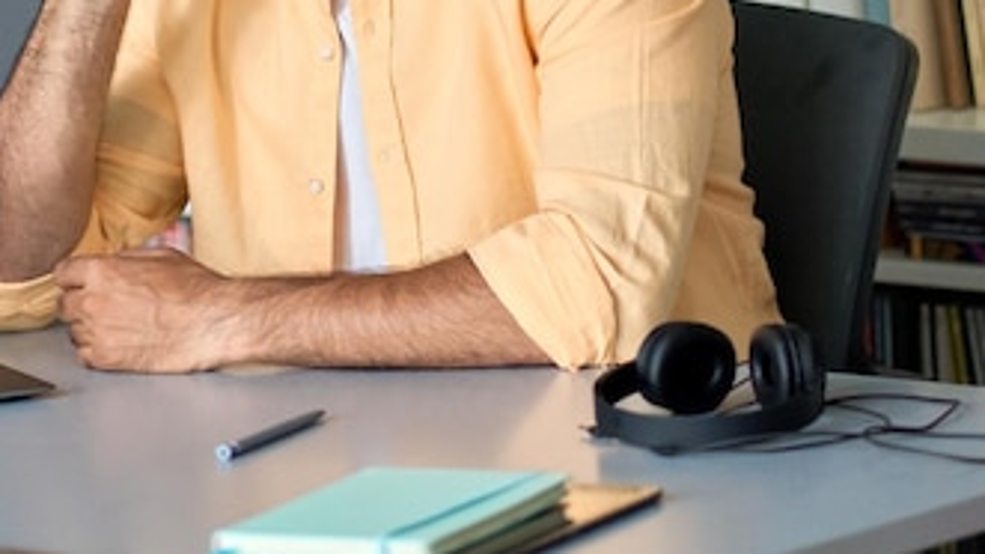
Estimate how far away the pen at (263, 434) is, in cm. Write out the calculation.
Opposite edges: (216, 458), (326, 414)
Physical size parallel to the image plane ≈ 8.7 cm
Apparent size = √((326 − 216)² + (458 − 414)²) = 118 px
Focal length ≈ 4590 px
Depth = focal length × physical size ÷ apparent size = 4590 × 8.7 ÷ 118 = 338.4 cm
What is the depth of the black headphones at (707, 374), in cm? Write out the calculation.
Opposite edges: (593, 387), (825, 387)
Physical size parallel to the image plane ≈ 16.6 cm
Apparent size = 825 − 593 = 232 px
Depth = focal length × physical size ÷ apparent size = 4590 × 16.6 ÷ 232 = 328.4 cm
